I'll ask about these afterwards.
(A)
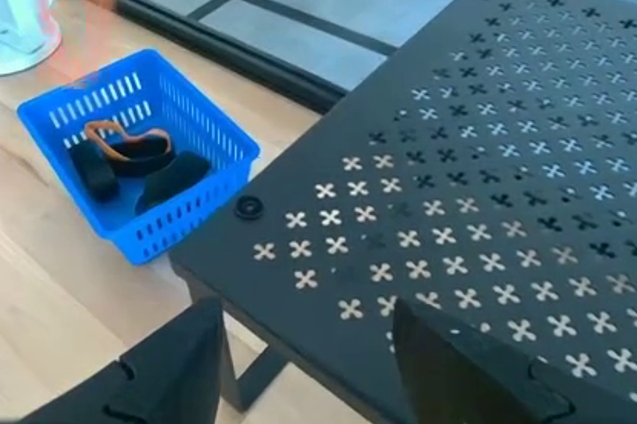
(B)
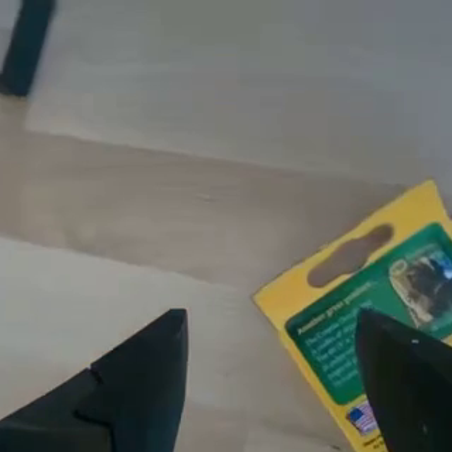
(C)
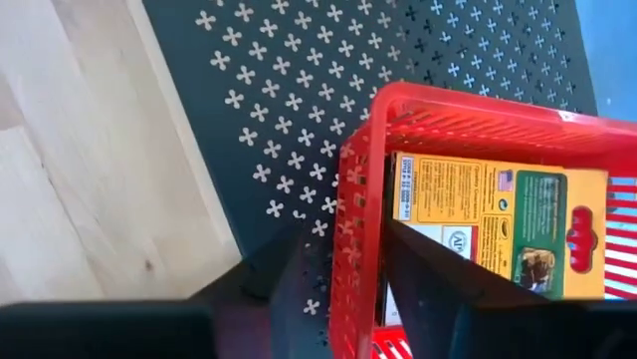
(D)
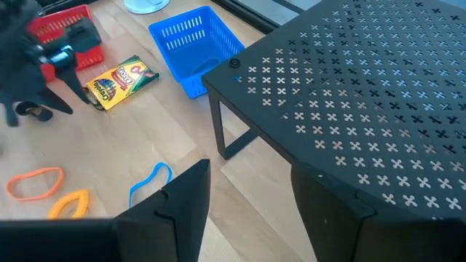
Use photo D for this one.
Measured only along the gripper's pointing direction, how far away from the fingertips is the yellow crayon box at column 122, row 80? about 0.303 m
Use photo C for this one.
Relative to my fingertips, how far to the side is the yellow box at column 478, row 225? 0.058 m to the right
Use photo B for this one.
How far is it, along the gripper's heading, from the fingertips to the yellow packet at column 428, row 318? about 0.034 m
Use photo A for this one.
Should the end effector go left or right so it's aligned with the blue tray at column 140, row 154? left
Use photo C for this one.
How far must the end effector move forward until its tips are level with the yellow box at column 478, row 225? about 0.026 m
